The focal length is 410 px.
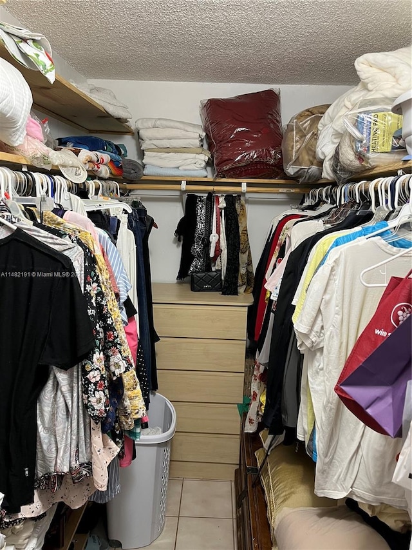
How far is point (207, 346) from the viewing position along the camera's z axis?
7.55 feet

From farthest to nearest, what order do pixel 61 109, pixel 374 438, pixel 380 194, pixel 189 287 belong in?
pixel 189 287, pixel 61 109, pixel 380 194, pixel 374 438

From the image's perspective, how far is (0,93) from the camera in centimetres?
99

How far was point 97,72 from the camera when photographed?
246 cm

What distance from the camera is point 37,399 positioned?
109cm

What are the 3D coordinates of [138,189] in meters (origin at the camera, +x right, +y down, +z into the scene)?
(-0.45, -0.56, 2.66)

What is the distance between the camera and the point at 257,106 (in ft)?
7.84

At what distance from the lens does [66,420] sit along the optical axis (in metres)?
1.12

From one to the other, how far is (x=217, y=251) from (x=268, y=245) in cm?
41

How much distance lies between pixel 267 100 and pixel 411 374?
6.83 ft

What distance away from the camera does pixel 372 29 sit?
1.77 meters

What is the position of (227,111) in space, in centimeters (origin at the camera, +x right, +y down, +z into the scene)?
(13, -96, 239)

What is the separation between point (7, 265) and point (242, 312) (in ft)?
4.67

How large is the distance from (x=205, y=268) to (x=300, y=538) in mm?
1652

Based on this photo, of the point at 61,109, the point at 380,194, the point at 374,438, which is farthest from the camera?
the point at 61,109

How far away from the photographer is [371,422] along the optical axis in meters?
0.75

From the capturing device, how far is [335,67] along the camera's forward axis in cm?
226

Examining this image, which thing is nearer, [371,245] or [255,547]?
[371,245]

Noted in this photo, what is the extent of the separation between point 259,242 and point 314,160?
0.78 meters

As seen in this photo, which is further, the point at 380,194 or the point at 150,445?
the point at 150,445

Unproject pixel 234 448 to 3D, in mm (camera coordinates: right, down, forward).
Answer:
(166, 1029, 2408)

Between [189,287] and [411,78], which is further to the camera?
[189,287]

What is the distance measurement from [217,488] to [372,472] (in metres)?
1.57
